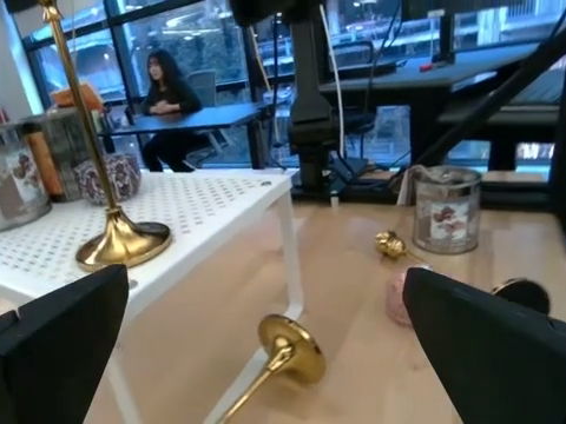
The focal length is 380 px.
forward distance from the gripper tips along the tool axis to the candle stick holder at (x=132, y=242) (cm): 13.8
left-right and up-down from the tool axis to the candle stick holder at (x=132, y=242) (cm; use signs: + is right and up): -7.5, -4.9
